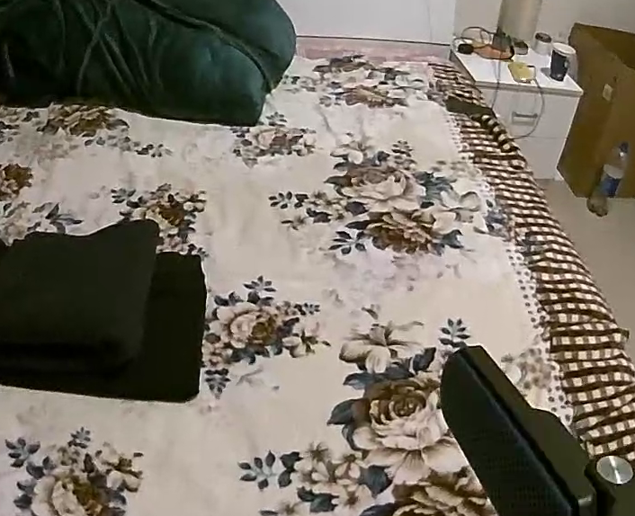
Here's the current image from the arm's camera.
Question: Estimate depth: the white nightstand. (in meters) Roughly is fine.
Answer: About 2.0 m from the camera.

Question: Do you see a cardboard box anywhere? Answer yes or no.
Answer: yes

